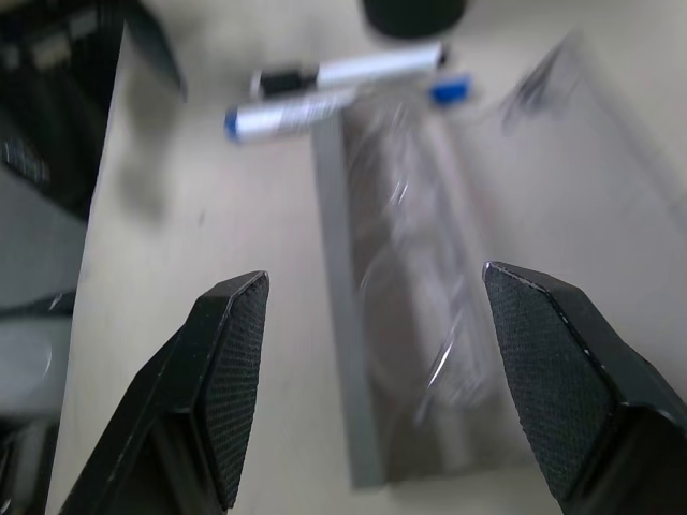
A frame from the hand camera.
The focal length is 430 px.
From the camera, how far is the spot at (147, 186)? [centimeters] 23.3 centimeters.
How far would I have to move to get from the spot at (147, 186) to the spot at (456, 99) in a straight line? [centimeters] 17.1 centimeters.
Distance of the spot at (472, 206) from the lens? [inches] 7.0 inches.
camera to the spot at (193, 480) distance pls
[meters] 0.062 meters.
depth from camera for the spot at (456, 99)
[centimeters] 21.0 centimeters.
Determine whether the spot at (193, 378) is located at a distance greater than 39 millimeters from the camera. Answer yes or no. Yes.
